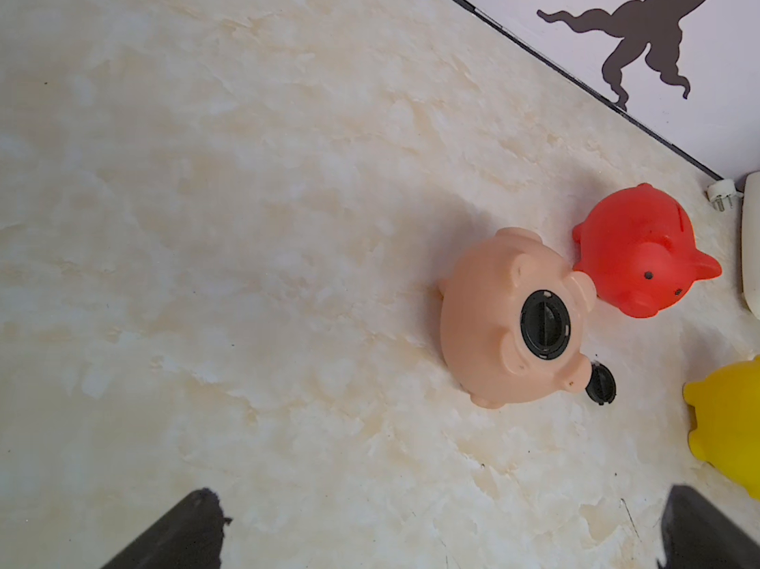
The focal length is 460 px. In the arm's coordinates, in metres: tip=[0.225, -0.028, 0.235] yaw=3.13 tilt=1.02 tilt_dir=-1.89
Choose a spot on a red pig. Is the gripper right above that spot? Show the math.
Red pig: pixel (643, 250)
Where the gripper would land: (270, 514)
Error right in the image ~ 0.269 m
Error up in the image ~ 0.192 m
Image right, in the arm's axes = (cos(yaw), sin(yaw)) = (cos(3.13), sin(3.13)) = (-1.000, 0.012)
Image up, in the arm's axes = (-sin(yaw), cos(yaw)) = (-0.012, -1.000)
Move = error right * image right + error up * image up = 0.269 * (-1.000, 0.012) + 0.192 * (-0.012, -1.000) = (-0.271, -0.189) m
Goal = tip + move = (0.225, -0.028) + (-0.271, -0.189) = (-0.046, -0.217) m
Distance to move = sqrt((-0.271)**2 + (-0.189)**2) = 0.330 m
Lined up (within 0.02 m)? 0.330 >= 0.02, so no
